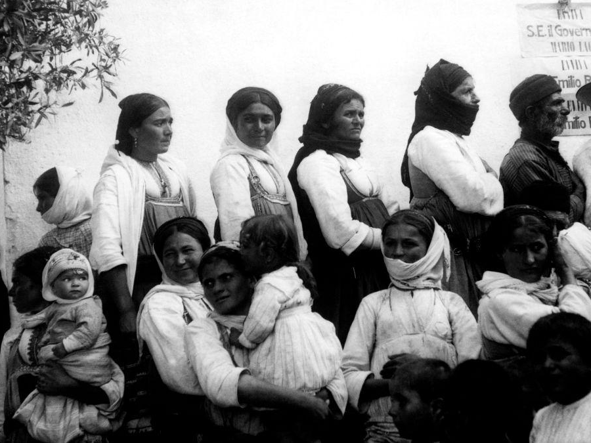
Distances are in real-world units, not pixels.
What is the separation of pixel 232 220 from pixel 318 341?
127 centimetres

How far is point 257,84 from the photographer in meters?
6.85

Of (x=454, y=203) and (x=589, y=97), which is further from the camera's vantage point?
(x=589, y=97)

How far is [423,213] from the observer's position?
193 inches

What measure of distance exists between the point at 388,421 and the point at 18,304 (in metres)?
2.21

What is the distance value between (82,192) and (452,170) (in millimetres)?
2333

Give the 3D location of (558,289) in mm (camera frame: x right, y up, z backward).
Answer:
(1342, -345, -4669)

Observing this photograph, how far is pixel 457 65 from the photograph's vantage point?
5.98 m

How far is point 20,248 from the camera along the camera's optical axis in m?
6.18

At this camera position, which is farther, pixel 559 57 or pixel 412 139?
pixel 559 57

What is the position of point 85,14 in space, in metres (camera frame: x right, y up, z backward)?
(-1.27, 1.26, -5.58)

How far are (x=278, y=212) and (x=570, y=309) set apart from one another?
73.4 inches

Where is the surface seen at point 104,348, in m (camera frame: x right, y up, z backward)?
(-1.02, -0.68, -4.89)

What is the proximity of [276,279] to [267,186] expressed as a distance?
4.33ft

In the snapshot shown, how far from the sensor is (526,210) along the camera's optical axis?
188 inches

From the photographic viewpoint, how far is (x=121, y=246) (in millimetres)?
5325

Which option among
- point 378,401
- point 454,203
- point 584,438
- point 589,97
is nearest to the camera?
point 584,438

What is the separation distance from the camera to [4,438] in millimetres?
5044

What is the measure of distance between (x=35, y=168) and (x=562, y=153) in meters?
3.95

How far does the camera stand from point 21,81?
5286mm

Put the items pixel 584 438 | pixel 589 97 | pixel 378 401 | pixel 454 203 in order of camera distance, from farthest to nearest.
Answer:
pixel 589 97, pixel 454 203, pixel 378 401, pixel 584 438

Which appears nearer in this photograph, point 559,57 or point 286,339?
point 286,339

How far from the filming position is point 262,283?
4.36m
